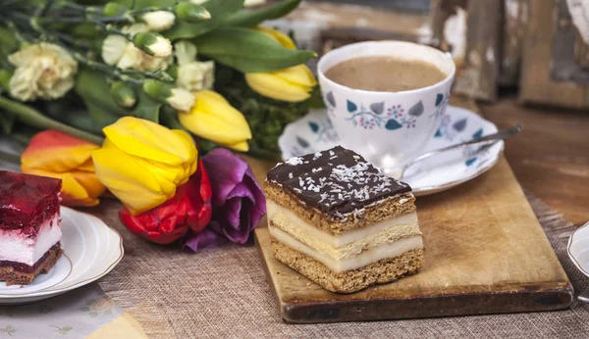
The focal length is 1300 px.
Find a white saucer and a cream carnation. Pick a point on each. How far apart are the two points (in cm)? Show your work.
White saucer: pixel (423, 170), depth ≈ 85.7 cm
Cream carnation: pixel (41, 72), depth ≈ 85.6 cm
Offset in the image plane ≈ 25.9 cm
Depth offset = 85.7 - 85.6 = 0.1 cm
Distance = sqrt(offset in the image plane^2 + depth offset^2) = sqrt(25.9^2 + 0.1^2) = 25.9 cm
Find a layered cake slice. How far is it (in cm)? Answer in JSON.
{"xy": [343, 220], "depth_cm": 70.7}
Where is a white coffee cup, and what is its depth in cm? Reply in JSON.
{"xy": [386, 109], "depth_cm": 82.0}
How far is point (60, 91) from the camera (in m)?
0.875
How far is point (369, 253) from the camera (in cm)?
72.7
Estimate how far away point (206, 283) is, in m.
0.766
